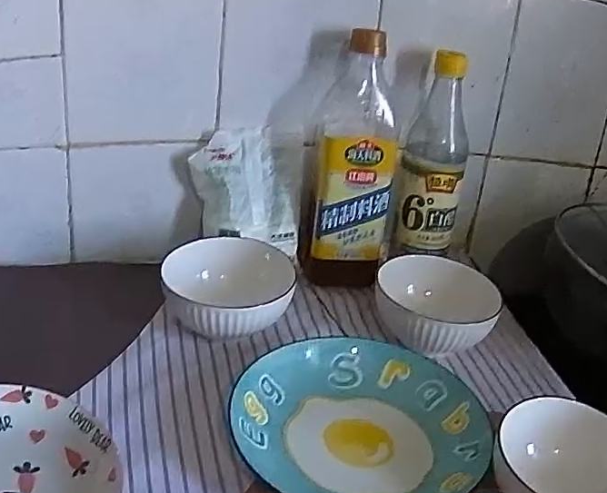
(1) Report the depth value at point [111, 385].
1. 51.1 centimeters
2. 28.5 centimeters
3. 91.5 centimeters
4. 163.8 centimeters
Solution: 1.
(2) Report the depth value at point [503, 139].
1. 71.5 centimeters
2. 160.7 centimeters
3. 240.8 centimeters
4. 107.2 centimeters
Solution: 1.
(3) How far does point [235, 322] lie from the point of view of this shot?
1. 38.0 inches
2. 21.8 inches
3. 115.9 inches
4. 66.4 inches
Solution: 2.
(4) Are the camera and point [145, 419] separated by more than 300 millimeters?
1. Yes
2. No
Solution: 1.
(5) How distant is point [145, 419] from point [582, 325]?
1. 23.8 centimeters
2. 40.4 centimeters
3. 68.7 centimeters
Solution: 2.
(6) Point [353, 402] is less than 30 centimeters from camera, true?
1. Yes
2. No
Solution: 2.
